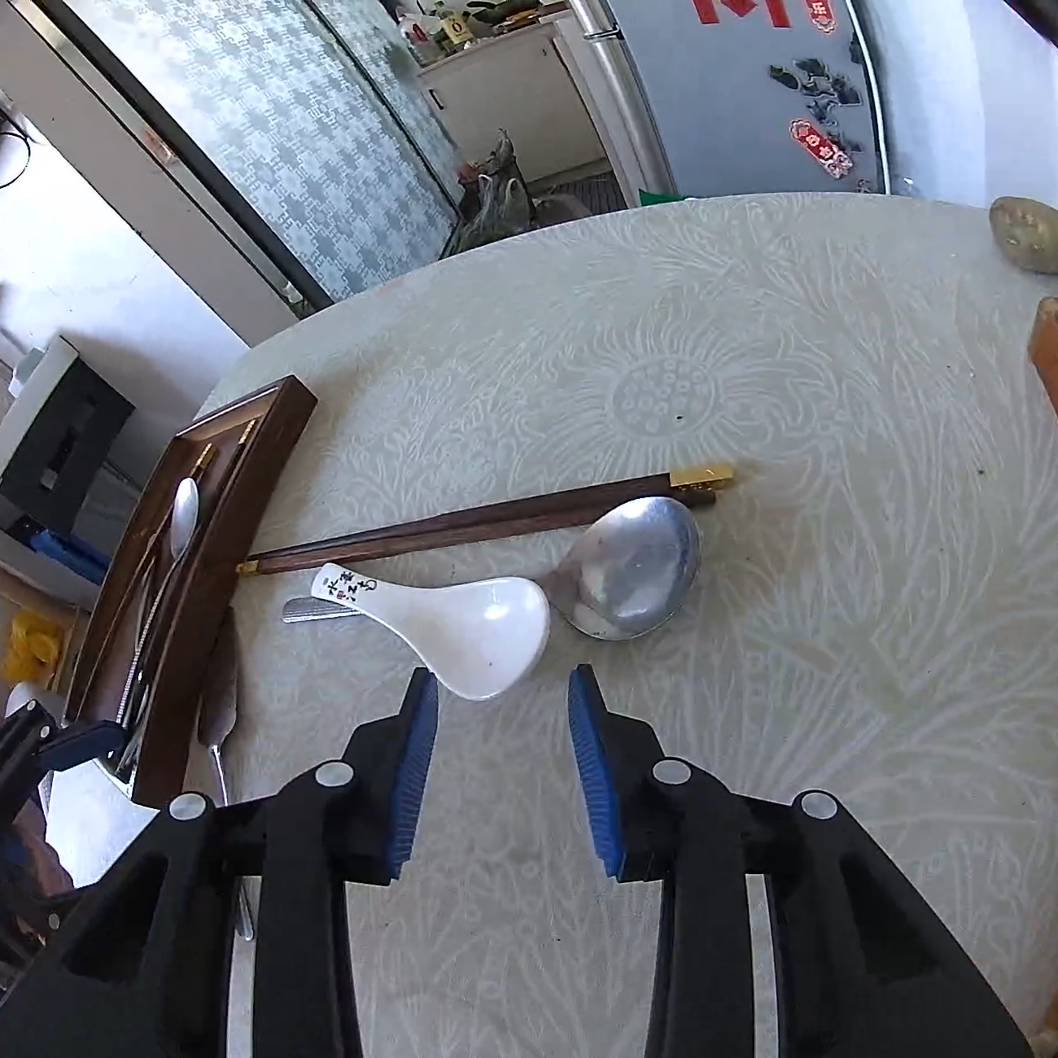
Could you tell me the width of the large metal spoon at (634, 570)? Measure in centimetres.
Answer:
5 cm
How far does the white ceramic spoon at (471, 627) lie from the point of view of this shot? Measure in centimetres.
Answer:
17 cm
